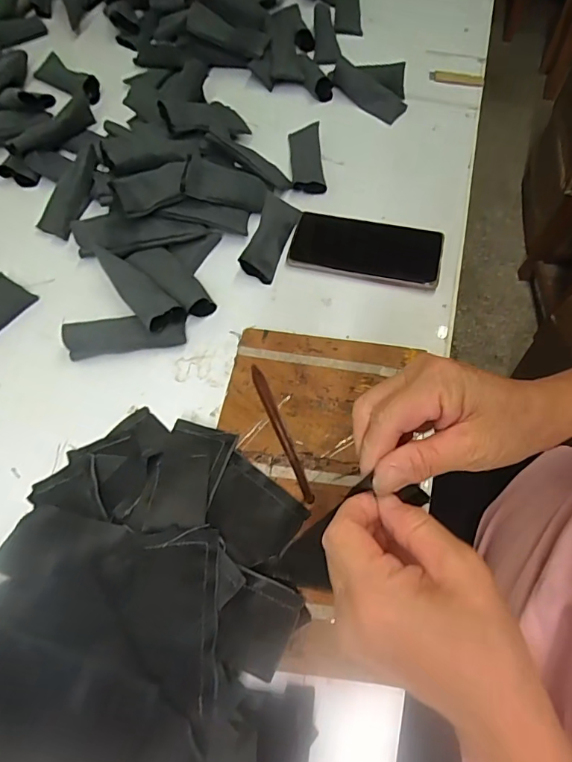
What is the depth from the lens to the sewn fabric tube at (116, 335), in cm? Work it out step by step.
Edges: (62, 343), (185, 329)
Physical size across the line of sight ≈ 11.6 cm
Apparent size = √((185 - 62)² + (343 - 329)²) = 124 px
Focal length ≈ 460 px
Depth = focal length × physical size / apparent size = 460 × 11.6 / 124 = 43.0 cm
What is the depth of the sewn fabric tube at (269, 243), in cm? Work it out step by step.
Edges: (285, 201), (251, 276)
Physical size across the line of sight ≈ 8.8 cm
Apparent size = √((285 - 251)² + (276 - 201)²) = 82 px
Depth = focal length × physical size / apparent size = 460 × 8.8 / 82 = 49.4 cm
